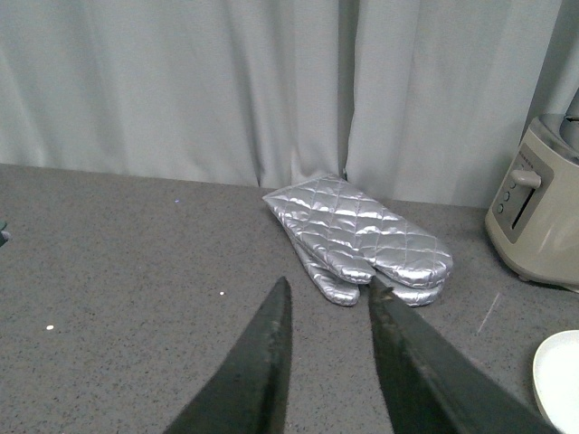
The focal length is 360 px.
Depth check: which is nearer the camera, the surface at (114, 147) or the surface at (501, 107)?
surface at (501, 107)
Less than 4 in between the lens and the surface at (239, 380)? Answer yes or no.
Yes
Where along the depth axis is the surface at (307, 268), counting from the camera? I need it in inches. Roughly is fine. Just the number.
19
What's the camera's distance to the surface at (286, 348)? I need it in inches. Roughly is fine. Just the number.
3
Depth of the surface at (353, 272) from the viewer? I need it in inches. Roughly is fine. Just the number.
17
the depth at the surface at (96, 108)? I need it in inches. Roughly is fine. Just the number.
24
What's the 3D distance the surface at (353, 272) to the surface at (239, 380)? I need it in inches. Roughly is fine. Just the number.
14
